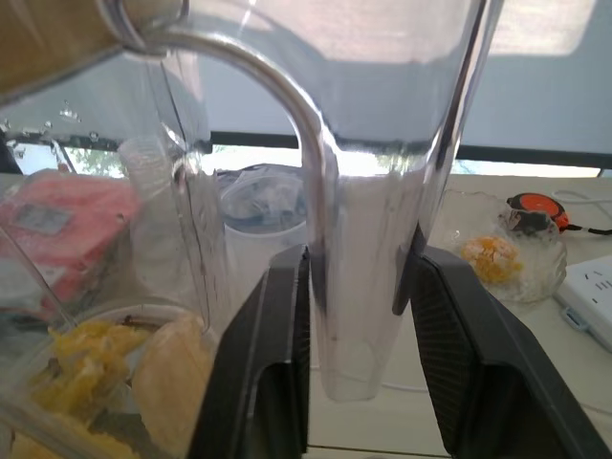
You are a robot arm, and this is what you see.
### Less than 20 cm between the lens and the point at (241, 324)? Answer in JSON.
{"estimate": true}

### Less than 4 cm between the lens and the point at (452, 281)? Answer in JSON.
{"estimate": false}

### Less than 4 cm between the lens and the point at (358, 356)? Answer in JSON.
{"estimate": false}

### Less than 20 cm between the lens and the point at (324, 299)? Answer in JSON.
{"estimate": true}

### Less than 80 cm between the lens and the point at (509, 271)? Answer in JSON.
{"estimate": true}

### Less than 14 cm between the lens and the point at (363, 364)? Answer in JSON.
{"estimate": true}

